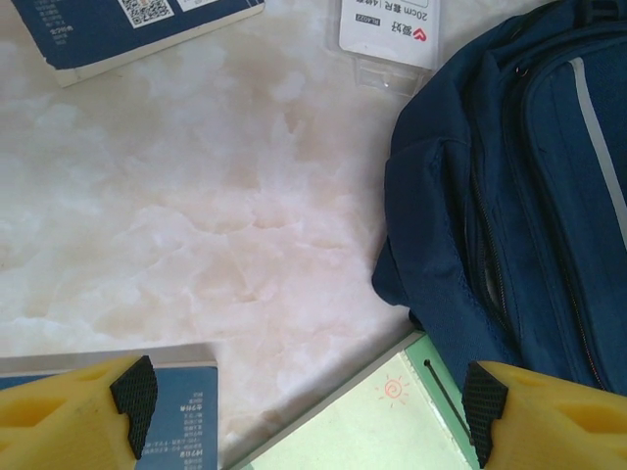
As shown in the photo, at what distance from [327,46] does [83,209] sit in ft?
0.598

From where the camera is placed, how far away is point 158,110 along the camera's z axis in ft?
0.734

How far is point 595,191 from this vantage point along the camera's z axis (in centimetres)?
22.8

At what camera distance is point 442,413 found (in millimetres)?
235

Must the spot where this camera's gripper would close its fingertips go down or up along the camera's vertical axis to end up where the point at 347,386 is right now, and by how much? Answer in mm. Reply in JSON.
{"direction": "down", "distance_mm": 54}

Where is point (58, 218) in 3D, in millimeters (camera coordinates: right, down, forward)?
(-133, -10, 205)

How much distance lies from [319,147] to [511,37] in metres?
0.154

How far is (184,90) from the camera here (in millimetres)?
229

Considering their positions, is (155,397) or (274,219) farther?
(274,219)

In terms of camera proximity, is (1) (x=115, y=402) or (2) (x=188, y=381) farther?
(2) (x=188, y=381)

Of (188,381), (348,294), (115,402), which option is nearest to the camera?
(115,402)

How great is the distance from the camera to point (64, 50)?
0.203 meters

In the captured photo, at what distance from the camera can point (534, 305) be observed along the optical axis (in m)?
0.210

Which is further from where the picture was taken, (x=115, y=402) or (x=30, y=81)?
(x=30, y=81)

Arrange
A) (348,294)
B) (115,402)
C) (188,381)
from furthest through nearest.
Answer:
1. (348,294)
2. (188,381)
3. (115,402)

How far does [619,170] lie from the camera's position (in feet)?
0.777

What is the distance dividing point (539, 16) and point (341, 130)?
0.535 feet

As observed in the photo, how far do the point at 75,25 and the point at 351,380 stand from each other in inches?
10.00

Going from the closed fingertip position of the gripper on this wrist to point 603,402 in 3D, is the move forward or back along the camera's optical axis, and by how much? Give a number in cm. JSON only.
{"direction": "back", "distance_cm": 2.4}

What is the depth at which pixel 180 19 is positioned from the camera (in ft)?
0.735

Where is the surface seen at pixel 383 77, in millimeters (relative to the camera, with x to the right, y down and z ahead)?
(53, -111, 265)

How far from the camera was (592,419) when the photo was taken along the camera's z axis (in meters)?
0.071

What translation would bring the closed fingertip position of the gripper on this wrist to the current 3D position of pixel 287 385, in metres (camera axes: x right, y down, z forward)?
(-0.012, 0.053, 0.134)

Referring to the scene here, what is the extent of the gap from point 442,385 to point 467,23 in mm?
262

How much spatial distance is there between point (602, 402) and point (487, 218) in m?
0.146

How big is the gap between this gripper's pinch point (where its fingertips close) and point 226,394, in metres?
0.144

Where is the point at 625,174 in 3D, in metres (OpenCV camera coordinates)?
(0.199, -0.040, 0.238)
